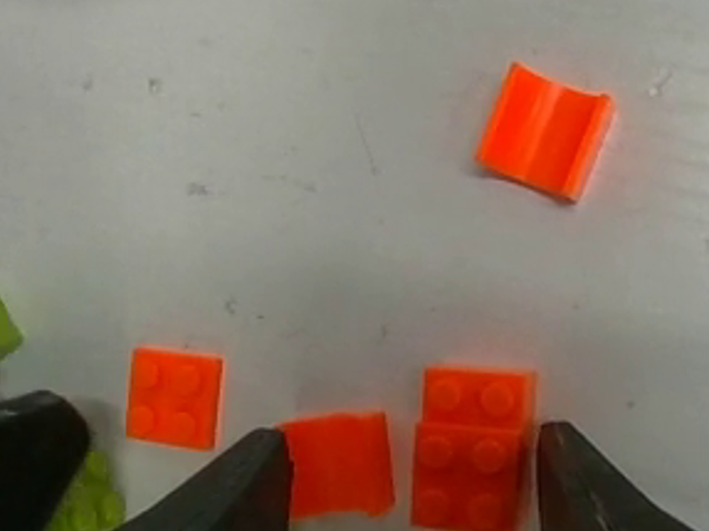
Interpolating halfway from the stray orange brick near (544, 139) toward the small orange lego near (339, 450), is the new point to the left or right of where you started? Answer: left
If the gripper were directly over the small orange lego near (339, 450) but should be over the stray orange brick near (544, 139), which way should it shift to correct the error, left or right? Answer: right
